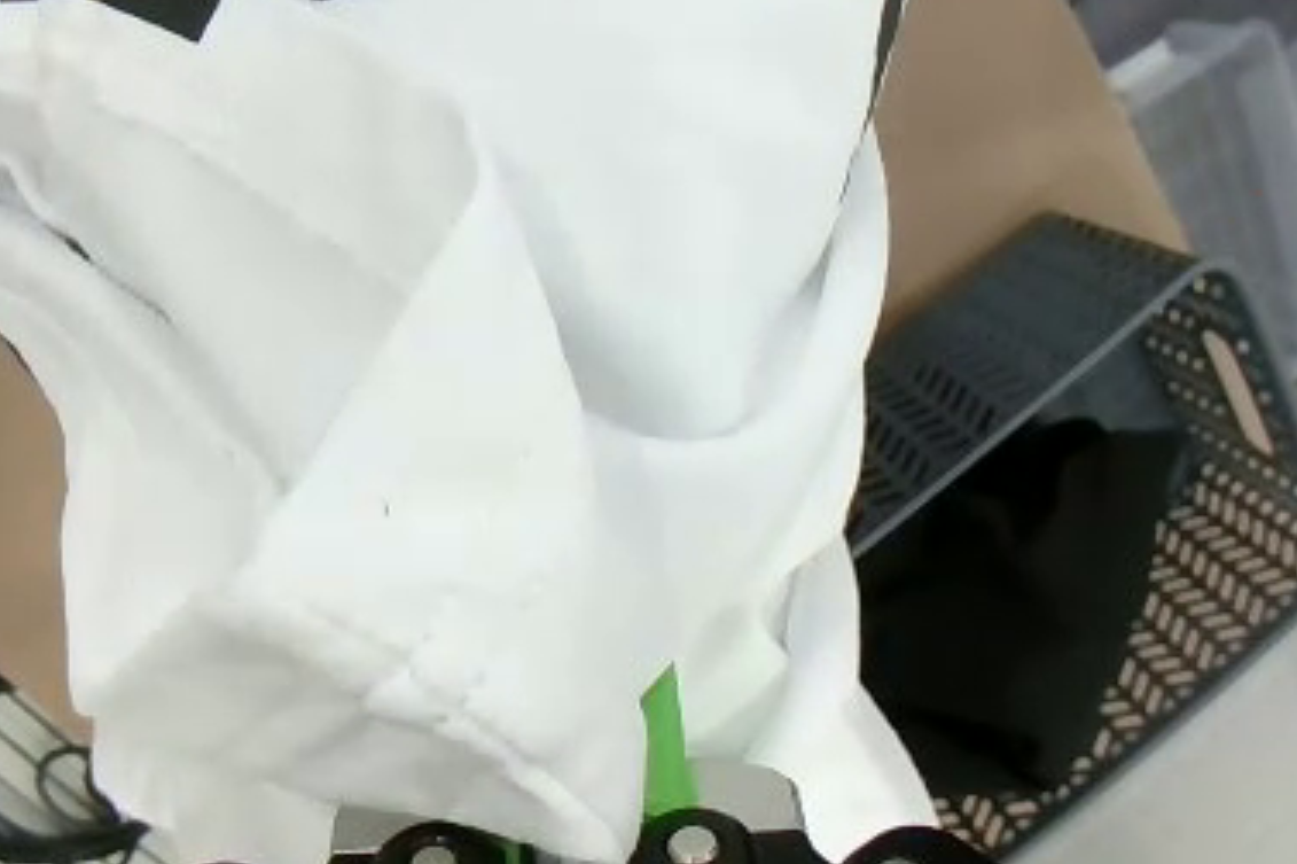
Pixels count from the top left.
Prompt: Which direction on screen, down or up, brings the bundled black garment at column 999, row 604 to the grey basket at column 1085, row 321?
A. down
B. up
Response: B

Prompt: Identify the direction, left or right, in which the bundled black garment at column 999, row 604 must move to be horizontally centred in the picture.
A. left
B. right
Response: A

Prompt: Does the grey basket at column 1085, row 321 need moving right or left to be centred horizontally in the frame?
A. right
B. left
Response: B

